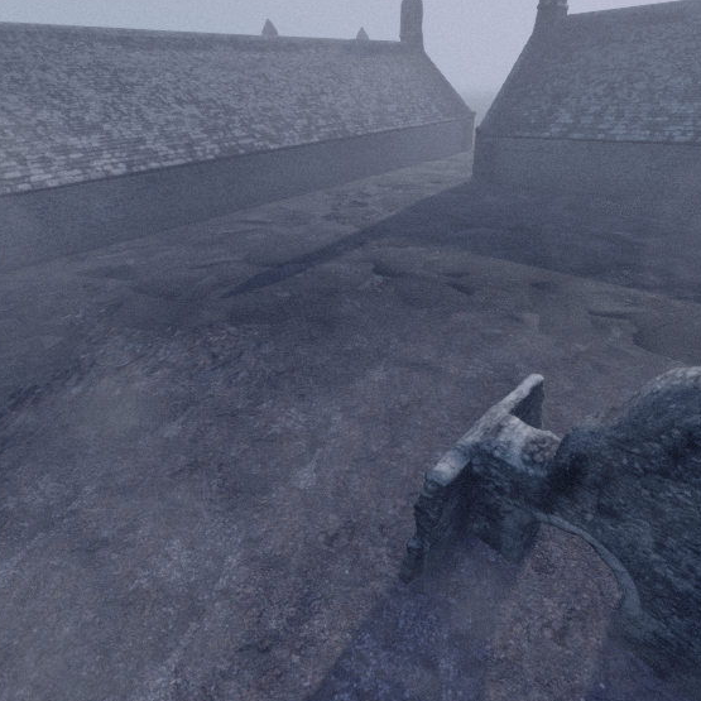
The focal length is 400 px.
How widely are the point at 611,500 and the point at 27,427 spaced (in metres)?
11.0

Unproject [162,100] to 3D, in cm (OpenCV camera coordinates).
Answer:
(-1016, -1358, 2233)

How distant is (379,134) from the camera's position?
1210 inches

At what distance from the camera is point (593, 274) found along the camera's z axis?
1381 cm

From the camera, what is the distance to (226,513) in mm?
6969

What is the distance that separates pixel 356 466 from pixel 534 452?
3.48 metres

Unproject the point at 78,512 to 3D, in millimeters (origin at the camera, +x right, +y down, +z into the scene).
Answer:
(-4659, 2782, 7241)

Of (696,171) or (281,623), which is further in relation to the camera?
(696,171)

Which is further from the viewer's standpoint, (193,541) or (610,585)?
(193,541)

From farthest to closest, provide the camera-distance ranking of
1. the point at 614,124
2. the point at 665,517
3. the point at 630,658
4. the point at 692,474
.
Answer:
the point at 614,124 > the point at 630,658 > the point at 665,517 > the point at 692,474

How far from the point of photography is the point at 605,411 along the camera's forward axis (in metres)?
4.38

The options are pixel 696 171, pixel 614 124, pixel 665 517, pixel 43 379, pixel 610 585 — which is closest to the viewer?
pixel 665 517

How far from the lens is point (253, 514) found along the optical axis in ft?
22.6

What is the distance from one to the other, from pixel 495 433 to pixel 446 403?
11.5ft

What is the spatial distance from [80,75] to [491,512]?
26.8 m

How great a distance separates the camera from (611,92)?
72.4 feet

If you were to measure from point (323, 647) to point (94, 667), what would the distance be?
113 inches

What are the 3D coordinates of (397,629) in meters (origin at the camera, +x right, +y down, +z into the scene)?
(0.62, 3.63, 5.28)

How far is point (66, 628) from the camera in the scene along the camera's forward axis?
5.69 metres

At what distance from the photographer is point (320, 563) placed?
6101 mm

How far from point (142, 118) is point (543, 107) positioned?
23.0 meters

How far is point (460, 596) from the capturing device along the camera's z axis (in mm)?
5539

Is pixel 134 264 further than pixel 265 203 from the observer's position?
No
